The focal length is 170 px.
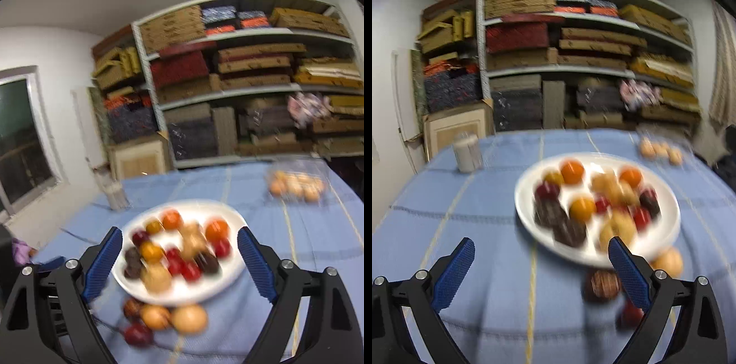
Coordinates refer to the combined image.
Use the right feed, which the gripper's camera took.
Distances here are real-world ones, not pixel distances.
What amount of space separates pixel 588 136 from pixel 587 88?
0.838 m

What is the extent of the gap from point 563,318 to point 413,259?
0.220 m

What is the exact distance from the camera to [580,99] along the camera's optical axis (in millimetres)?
1205

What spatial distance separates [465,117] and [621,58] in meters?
1.300

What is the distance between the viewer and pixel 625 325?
117mm

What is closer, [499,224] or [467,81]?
[499,224]

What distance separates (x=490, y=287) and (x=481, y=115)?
124.0 cm

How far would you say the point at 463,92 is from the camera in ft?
3.757

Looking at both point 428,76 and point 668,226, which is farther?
point 428,76

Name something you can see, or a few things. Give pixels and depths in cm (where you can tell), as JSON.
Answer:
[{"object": "white plate", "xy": [524, 196], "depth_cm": 25.3}, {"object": "glass jar", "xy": [466, 152]}]

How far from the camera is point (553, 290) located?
6.28 inches

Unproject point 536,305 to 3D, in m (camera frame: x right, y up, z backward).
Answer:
(-0.016, -0.126, -0.143)

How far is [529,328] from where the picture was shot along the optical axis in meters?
0.121

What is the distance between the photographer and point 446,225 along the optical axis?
0.763 ft

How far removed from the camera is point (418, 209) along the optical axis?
0.255m

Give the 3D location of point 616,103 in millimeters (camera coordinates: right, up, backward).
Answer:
(507, 629, -1208)

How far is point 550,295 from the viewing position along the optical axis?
0.504 ft
